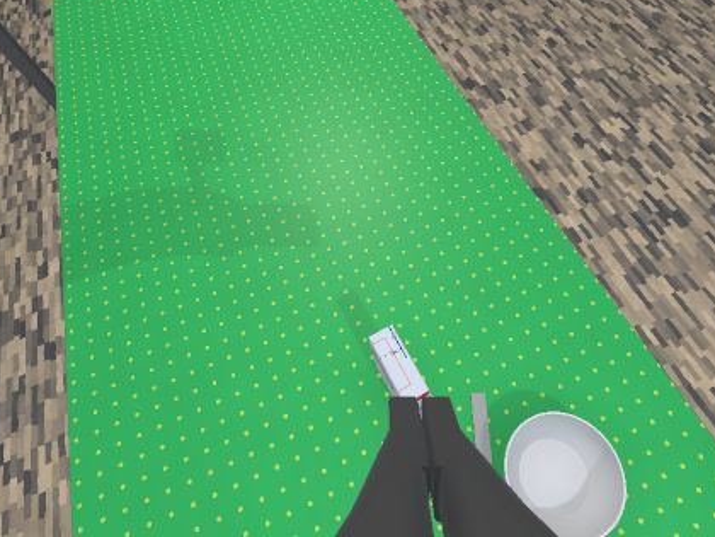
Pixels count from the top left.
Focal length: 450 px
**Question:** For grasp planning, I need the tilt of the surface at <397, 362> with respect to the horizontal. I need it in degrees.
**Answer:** 0 degrees

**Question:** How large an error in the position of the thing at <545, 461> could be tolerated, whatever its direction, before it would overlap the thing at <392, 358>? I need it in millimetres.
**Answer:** 65 mm

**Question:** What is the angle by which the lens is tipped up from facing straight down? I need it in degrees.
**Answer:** 27 degrees

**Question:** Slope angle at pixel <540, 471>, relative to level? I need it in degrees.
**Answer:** 0 degrees

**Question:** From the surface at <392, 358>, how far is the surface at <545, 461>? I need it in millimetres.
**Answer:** 162 mm

